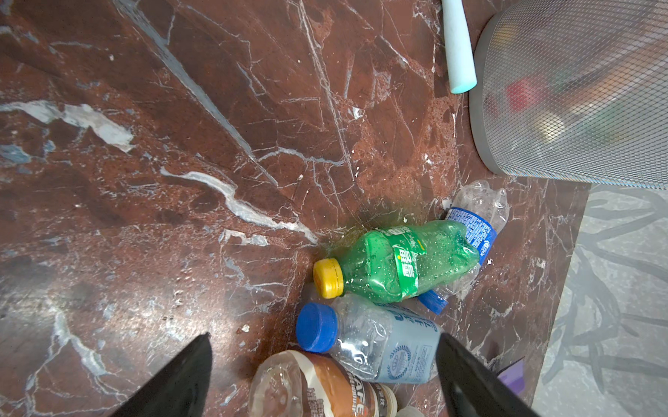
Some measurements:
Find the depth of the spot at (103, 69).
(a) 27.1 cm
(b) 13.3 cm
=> (b) 13.3 cm
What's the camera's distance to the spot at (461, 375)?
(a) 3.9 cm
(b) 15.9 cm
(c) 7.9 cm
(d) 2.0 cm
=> (c) 7.9 cm
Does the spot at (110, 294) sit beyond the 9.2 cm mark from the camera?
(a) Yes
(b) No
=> (a) Yes
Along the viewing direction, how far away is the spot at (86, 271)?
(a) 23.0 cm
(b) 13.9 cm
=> (b) 13.9 cm
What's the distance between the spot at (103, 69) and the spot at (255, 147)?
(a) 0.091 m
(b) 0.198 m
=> (a) 0.091 m
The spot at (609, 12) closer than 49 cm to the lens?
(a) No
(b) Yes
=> (b) Yes
